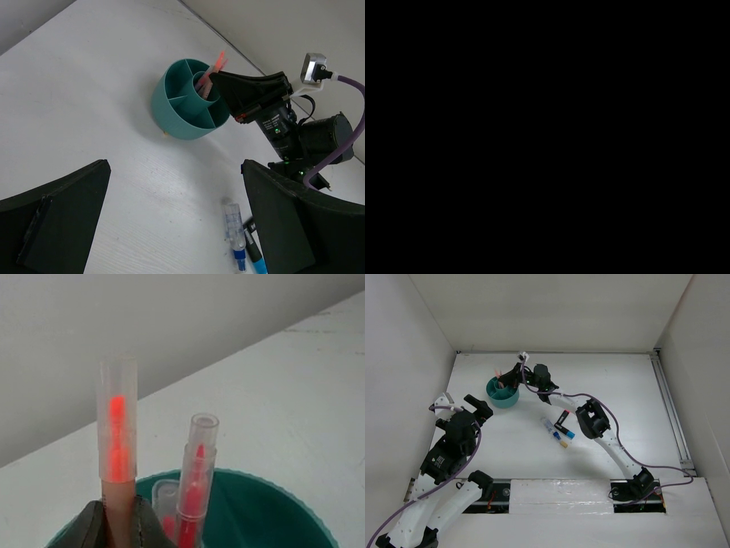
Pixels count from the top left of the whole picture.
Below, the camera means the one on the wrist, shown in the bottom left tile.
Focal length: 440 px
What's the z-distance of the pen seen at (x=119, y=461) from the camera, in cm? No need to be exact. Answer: 13 cm
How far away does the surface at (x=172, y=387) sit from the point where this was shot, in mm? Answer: 467 mm
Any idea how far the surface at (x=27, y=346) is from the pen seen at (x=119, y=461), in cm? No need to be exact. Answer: 36 cm
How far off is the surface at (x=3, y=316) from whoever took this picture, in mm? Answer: 433 mm
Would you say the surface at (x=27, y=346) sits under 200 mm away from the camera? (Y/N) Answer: N
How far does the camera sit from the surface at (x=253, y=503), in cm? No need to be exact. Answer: 20 cm
